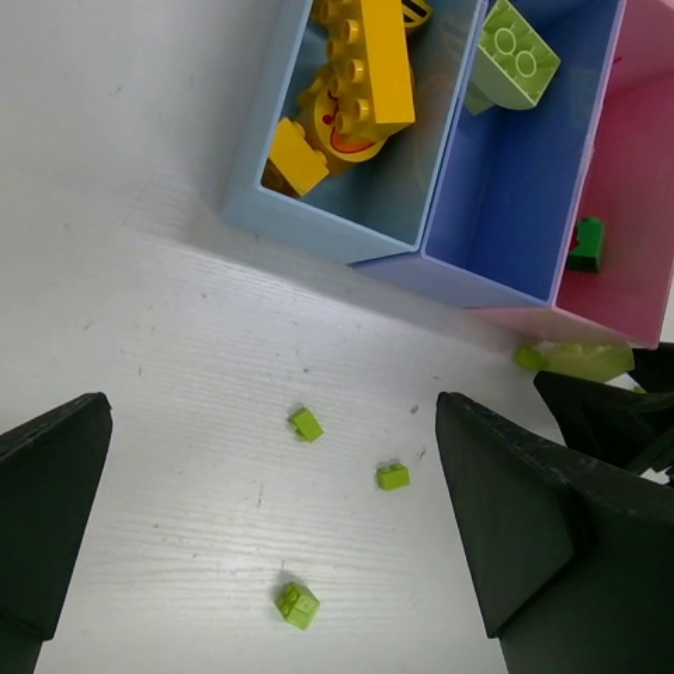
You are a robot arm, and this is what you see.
> If this photo were flipped upside down, would the yellow-orange lego at x=365, y=28 appear above the small lime brick at x=296, y=604?
no
> For a narrow frame that holds only half the photo, left or right, which half should go in so the part of the pink bin at x=669, y=56 is excluded?
left
> With y measured upward from the image's bottom edge, is the y of the yellow-orange lego at x=365, y=28 less than the y of the small lime brick at x=296, y=604?
no
